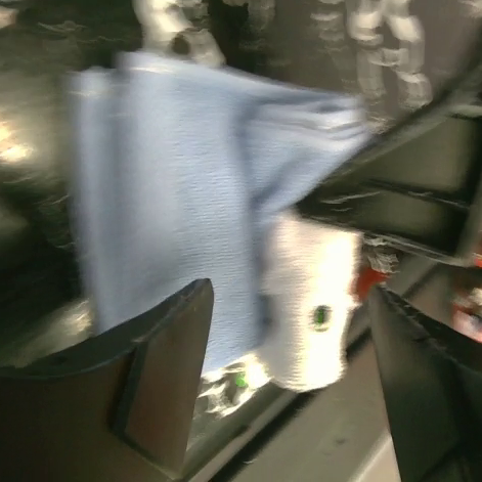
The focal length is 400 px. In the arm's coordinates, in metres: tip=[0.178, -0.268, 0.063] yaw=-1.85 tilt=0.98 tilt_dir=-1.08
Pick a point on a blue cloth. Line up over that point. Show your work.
Blue cloth: at (194, 151)
Where the gripper would land: (235, 271)
Error right in the picture ~ -0.016 m
Error up in the picture ~ 0.051 m
Picture right, in the arm's axes = (cos(yaw), sin(yaw)) = (cos(-1.85), sin(-1.85)) = (-0.276, -0.961)
Picture up, in the arm's axes = (-sin(yaw), cos(yaw)) = (0.961, -0.276)
Move = error right * picture right + error up * picture up = -0.016 * (-0.276, -0.961) + 0.051 * (0.961, -0.276) = (0.053, 0.001) m
New position = tip + move = (0.178, -0.268) + (0.053, 0.001) = (0.231, -0.267) m
Length of the move = sqrt(0.053**2 + 0.001**2) = 0.053 m
Lined up to begin with (within 0.02 m)? 0.053 >= 0.02, so no
